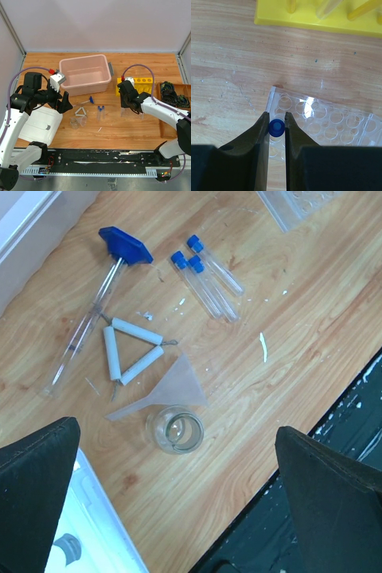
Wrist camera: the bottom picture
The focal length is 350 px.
[request] What's the distance between the gripper's fingertips and the thin rod located at (89, 326), in inches? No need to be exact. Don't use digits.
[reply] nine inches
[request] From the tips of the fingers, how far forward along the approach axis is the white triangle located at (132, 350), in inches? No need to be exact. Don't use digits.
[reply] seven inches
[request] How far to the side of the end effector does the white triangle located at (132, 350) lie, in inches? No need to be exact. Don't use digits.
[reply] left: two inches
